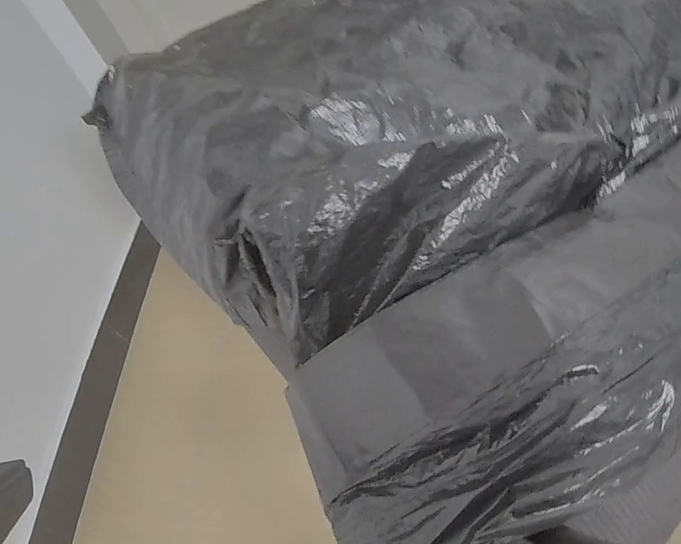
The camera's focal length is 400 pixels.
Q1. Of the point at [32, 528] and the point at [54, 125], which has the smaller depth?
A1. point at [32, 528]

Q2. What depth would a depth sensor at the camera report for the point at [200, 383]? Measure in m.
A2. 0.641

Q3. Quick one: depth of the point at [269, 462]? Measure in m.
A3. 0.541

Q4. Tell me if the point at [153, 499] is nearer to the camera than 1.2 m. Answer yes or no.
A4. Yes.

